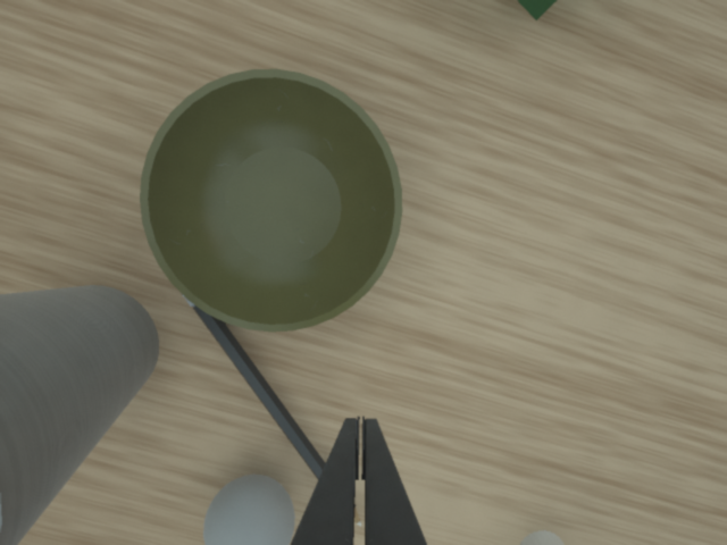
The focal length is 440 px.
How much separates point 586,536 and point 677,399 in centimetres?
8.6

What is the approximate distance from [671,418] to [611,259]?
9.0 centimetres

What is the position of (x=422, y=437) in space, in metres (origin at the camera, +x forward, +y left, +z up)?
(0.220, -0.029, -0.082)

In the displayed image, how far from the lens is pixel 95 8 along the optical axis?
186 millimetres

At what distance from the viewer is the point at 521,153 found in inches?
8.03

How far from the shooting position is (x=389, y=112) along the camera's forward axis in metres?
0.20

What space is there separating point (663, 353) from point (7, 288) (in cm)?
31.3

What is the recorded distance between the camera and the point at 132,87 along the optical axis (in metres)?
0.19

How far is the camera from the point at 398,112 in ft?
0.65

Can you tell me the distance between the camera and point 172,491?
8.53 inches

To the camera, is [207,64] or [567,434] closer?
[207,64]

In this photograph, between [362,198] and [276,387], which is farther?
[276,387]

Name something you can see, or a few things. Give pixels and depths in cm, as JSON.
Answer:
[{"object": "bowl", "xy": [270, 200], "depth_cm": 19.7}, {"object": "pencil", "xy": [264, 393], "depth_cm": 20.5}, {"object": "ball", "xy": [250, 513], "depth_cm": 18.4}, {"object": "cup", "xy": [63, 387], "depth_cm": 12.4}]

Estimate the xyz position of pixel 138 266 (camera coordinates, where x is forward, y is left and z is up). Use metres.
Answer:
(0.201, 0.103, 0.003)

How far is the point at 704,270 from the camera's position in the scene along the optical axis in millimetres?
216

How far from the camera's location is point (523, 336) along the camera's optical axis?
0.22 metres

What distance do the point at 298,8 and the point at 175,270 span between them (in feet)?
0.40
